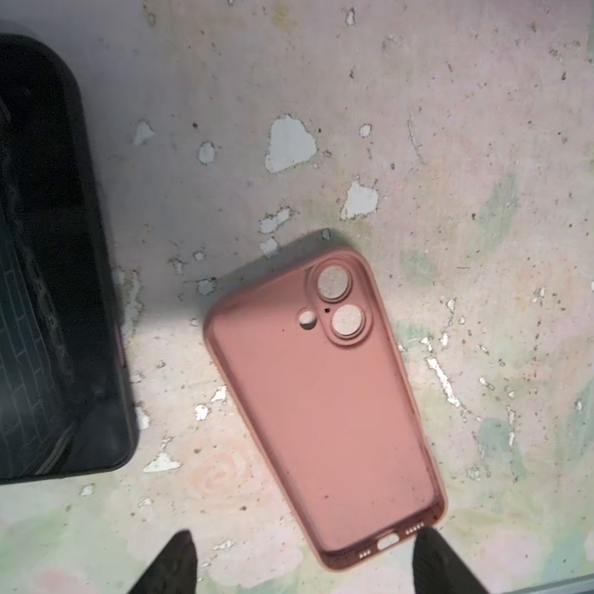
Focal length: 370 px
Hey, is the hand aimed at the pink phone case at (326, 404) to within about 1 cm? no
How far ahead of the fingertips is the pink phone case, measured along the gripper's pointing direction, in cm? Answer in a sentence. The approach-axis offset between the TCP and the pink phone case is 8.3 cm.
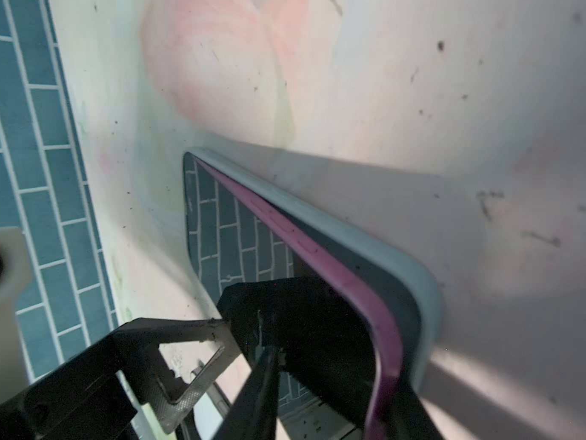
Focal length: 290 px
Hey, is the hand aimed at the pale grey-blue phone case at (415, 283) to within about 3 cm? no
